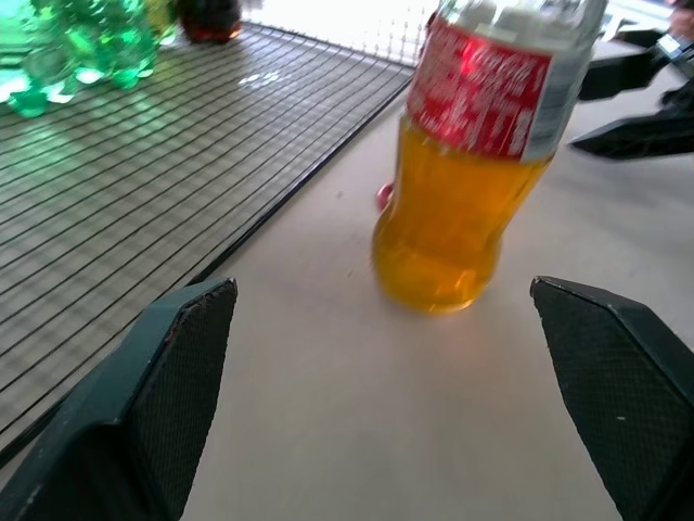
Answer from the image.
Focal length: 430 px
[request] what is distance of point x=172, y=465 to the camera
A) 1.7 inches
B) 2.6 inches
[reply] B
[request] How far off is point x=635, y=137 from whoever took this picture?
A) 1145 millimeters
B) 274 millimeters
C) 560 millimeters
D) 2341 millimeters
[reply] B
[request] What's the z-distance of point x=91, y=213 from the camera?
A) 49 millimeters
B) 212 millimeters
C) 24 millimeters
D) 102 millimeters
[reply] B
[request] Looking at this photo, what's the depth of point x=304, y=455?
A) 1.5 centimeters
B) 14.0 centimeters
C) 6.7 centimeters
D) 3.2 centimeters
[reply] B
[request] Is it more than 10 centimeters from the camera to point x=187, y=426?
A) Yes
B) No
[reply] B
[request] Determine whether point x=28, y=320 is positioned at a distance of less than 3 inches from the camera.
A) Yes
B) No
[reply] B
